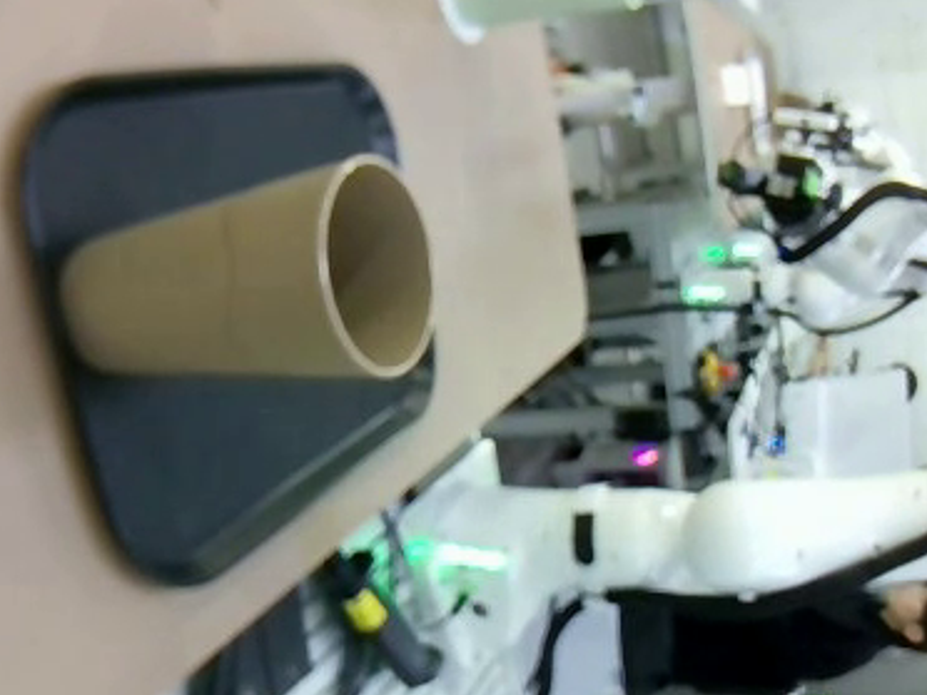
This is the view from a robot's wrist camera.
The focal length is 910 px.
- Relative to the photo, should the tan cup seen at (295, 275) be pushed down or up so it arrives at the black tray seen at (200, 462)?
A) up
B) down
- B)
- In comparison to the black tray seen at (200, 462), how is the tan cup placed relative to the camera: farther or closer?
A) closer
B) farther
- A)
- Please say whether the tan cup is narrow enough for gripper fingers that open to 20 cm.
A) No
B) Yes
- B)
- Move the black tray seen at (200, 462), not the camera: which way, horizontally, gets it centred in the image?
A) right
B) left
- A)
